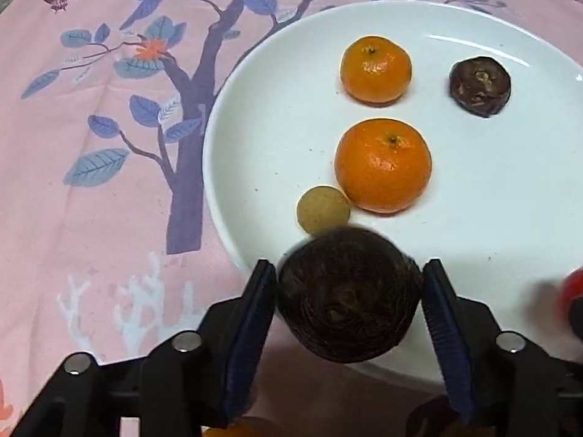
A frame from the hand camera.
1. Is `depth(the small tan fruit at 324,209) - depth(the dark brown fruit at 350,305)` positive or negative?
positive
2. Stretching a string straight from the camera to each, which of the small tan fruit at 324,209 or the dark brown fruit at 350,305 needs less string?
the dark brown fruit
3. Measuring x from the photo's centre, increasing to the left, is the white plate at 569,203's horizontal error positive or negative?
negative
